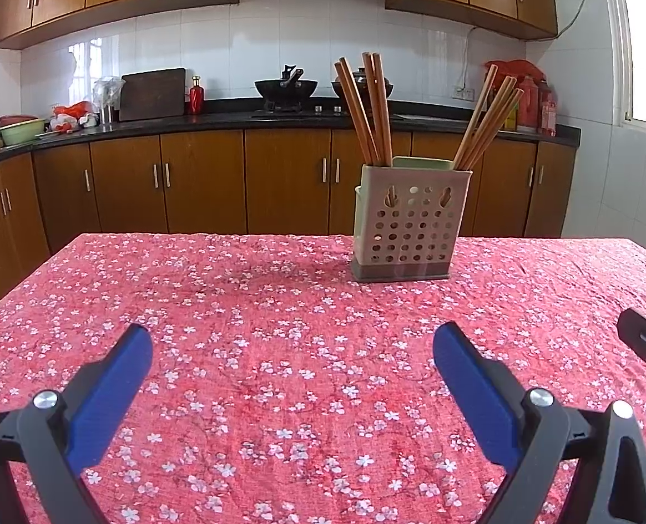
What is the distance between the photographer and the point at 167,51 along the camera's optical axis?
1581 millimetres

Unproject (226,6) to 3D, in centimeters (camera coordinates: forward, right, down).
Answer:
(152.0, -53.9, -148.2)

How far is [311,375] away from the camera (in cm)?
27.3

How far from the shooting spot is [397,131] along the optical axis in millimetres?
1438

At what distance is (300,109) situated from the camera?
5.137 ft

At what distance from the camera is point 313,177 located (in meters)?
1.48

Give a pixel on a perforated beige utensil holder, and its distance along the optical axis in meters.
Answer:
(409, 226), 0.392 meters

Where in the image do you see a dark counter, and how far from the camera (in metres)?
(185, 121), 1.408 metres

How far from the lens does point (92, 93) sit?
59.27 inches

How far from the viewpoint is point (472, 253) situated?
0.50 m

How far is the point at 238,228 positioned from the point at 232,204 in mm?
119

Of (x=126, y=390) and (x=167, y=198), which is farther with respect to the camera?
(x=167, y=198)

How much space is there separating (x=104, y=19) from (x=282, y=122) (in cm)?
139.3

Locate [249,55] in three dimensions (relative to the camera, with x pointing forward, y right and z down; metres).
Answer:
(1.675, -0.408, -1.191)

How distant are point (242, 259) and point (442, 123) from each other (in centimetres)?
143.8

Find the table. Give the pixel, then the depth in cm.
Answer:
(240, 315), 34.3 cm

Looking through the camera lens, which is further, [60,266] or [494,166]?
[494,166]

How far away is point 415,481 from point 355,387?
9.7 cm

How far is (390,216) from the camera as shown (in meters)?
0.38

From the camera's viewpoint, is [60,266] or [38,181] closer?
[60,266]
